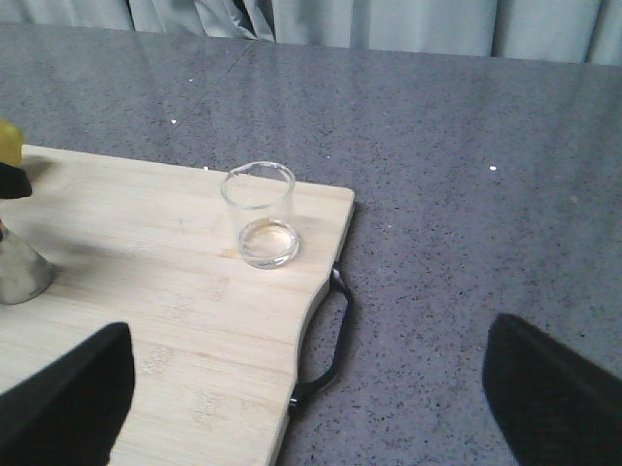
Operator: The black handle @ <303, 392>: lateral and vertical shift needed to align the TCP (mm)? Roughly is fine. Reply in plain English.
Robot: To center the black handle @ <303, 392> on the tool axis, the gripper moves 5 millimetres to the left and 114 millimetres down.
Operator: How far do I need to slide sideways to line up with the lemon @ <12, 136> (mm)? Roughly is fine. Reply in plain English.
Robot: Measured sideways from the fingers, the position of the lemon @ <12, 136> is 249 millimetres to the left.
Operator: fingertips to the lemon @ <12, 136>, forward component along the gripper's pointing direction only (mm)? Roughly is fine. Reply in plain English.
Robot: The forward offset of the lemon @ <12, 136> from the gripper's fingertips along the gripper's pointing direction is 305 millimetres.
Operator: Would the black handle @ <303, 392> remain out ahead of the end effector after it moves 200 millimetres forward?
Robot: Nope
